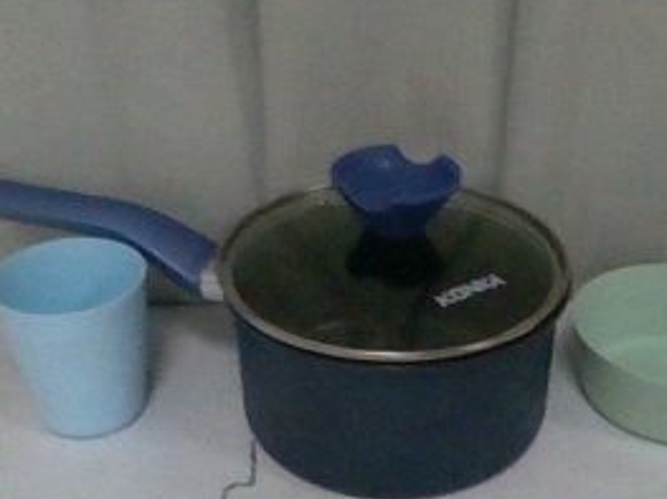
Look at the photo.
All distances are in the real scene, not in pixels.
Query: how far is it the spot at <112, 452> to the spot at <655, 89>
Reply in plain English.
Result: ~0.332 m
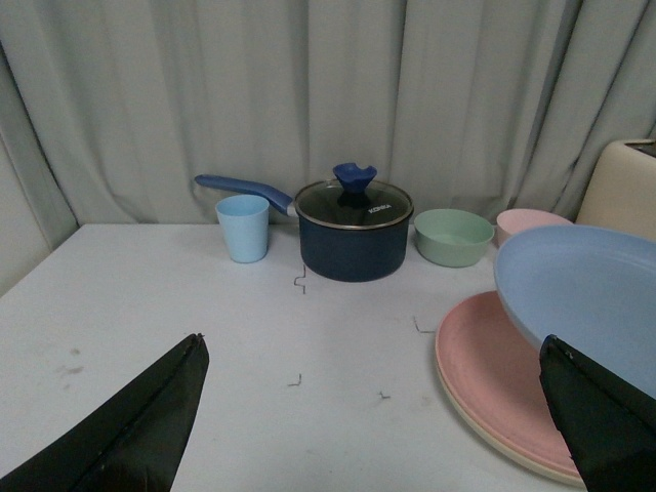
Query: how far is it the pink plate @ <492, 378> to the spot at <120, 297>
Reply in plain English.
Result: ~0.464 m
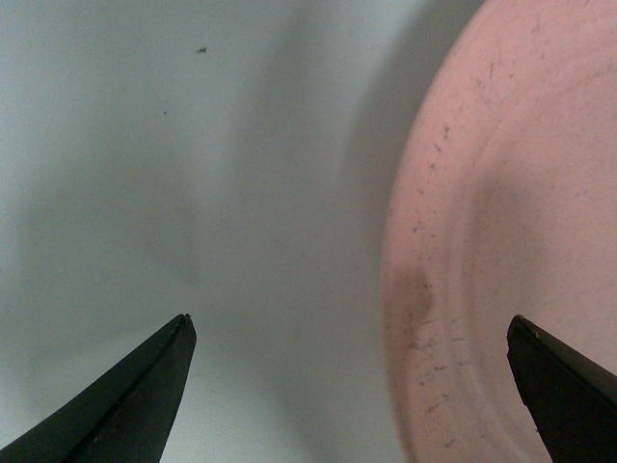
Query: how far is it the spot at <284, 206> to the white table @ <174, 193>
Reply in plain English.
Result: ~0.031 m
